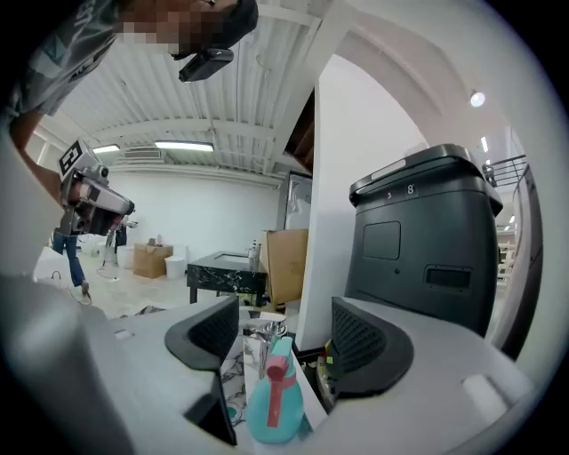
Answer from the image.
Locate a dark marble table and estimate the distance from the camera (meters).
(x=221, y=267), 0.8 m

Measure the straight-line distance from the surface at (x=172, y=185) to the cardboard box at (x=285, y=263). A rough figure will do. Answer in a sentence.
Going straight from the surface at (x=172, y=185) to the cardboard box at (x=285, y=263) covers 3.8 m.

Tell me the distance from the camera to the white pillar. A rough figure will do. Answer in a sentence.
The distance from the camera to the white pillar is 0.8 m.

